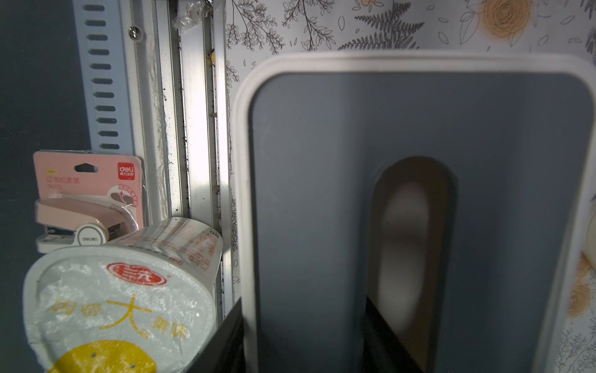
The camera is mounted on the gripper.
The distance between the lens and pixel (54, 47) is 19 centimeters.
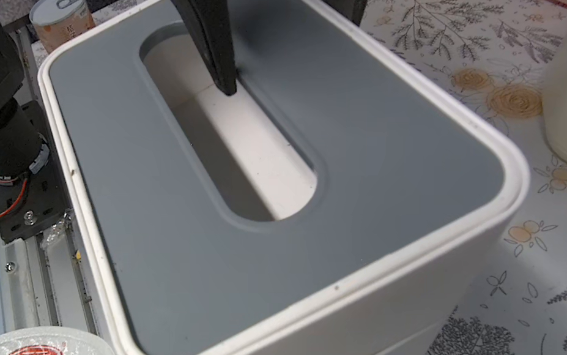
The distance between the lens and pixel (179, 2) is 15 centimeters.
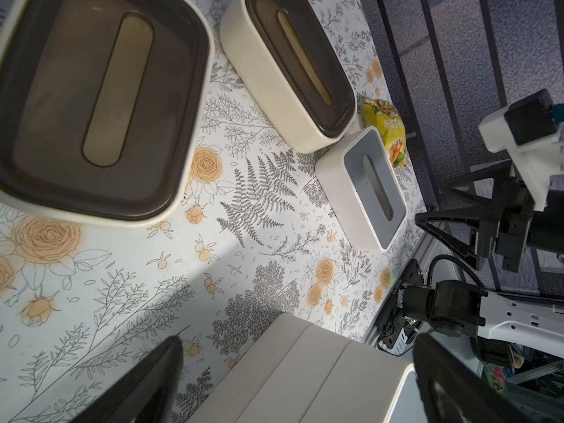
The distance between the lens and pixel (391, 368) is 19 centimeters.
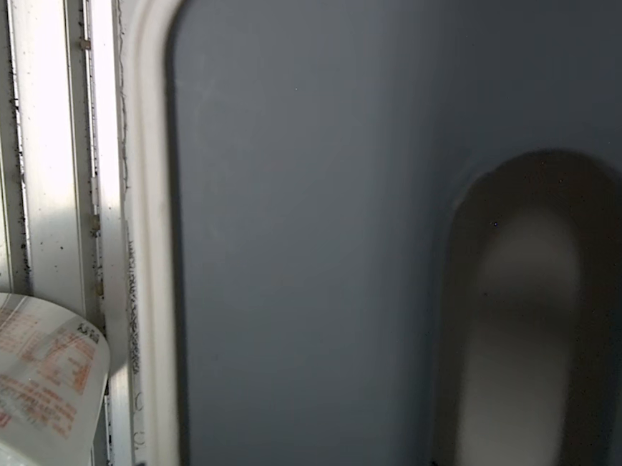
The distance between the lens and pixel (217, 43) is 6 centimeters.
